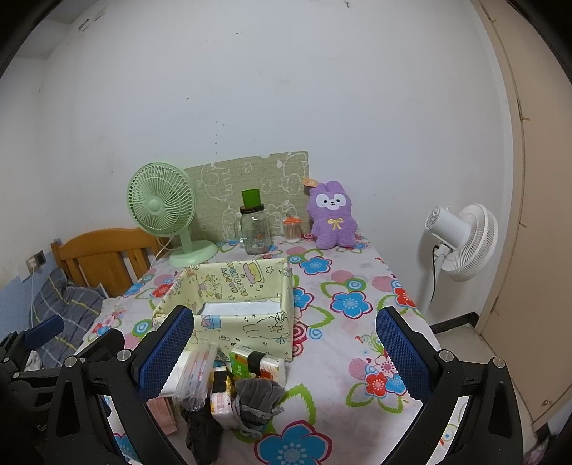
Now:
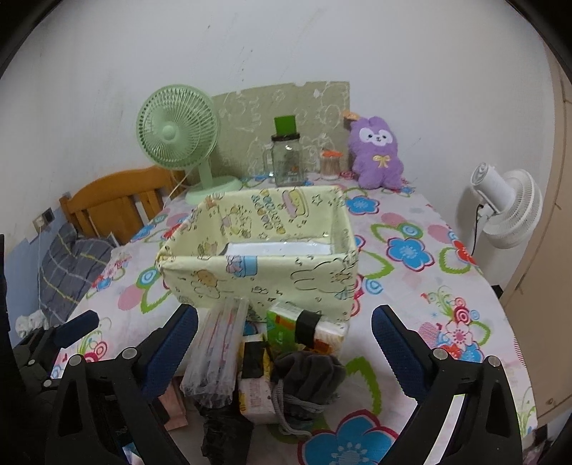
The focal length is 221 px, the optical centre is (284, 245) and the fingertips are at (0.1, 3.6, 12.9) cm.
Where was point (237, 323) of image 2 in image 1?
[209, 359]
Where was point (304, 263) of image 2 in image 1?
[250, 320]
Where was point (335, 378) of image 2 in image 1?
[273, 394]
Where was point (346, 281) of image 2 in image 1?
[281, 331]
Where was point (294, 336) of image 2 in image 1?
[247, 368]
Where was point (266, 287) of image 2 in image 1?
[228, 336]
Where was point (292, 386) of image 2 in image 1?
[245, 399]
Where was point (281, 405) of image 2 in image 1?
[238, 411]
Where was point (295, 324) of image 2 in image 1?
[247, 359]
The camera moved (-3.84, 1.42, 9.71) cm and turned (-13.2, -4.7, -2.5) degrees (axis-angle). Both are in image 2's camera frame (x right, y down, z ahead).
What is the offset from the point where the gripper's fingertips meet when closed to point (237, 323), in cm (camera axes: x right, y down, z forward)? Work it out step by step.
Same point in image 1: (209, 359)
Lens distortion: too large to triangulate
Estimated depth ≈ 17.0 cm
Right of the camera ≈ -3.8 cm
Down from the camera ≈ 6.4 cm
From the fingertips = (right, down, depth) - fingertips = (-3.8, 6.4, 17.0) - (0.1, 3.6, 12.9) = (-3.9, 2.8, 4.1) cm
Would closing now pinch that exact spot? no
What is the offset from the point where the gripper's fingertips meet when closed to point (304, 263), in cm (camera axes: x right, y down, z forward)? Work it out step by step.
Same point in image 1: (250, 320)
Lens distortion: too large to triangulate
Estimated depth ≈ 17.5 cm
Right of the camera = (x - centre x) · depth / focal length = (304 - 284) · 17.5 / 221 = 1.6 cm
Down from the camera = (y - centre y) · depth / focal length = (263 - 245) · 17.5 / 221 = 1.4 cm
From the fingertips = (right, down, depth) - fingertips = (1.6, 1.4, 17.5) - (0.1, 3.6, 12.9) = (1.5, -2.2, 4.6) cm
Would closing now pinch that exact spot? no
